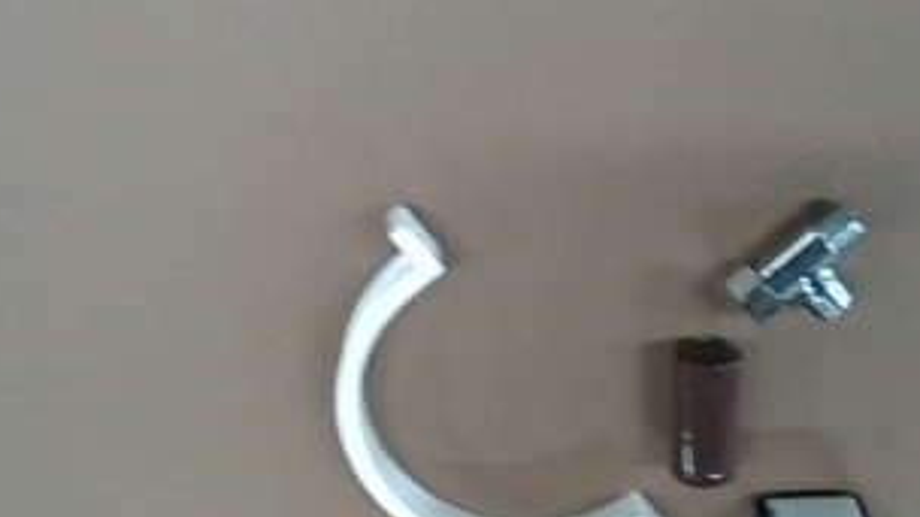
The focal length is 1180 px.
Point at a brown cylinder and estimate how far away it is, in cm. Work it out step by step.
Position in the image: (703, 358)
Edges: (704, 485), (708, 337)
Size in pixels = sqrt((708 - 704)^2 + (485 - 337)^2) = 148 px
Physical size: about 6.6 cm
Depth = focal length * physical size / size in pixels = 1180 * 6.6 / 148 = 52.6 cm
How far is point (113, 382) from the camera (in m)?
0.53
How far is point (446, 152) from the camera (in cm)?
48.5
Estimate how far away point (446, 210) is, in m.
0.49
